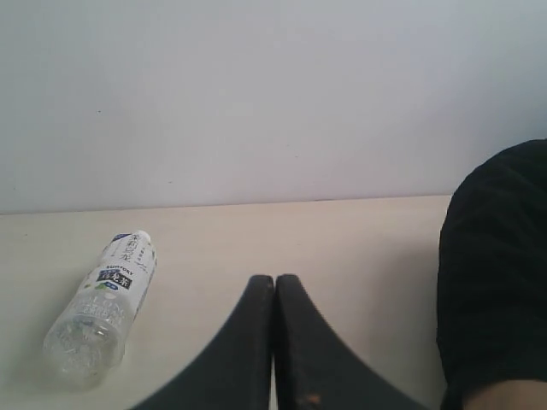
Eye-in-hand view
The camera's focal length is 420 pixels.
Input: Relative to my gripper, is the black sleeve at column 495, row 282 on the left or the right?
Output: Right.
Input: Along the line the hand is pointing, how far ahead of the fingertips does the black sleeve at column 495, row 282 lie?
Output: 15.9 cm.
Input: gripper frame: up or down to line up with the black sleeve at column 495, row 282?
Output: Down.
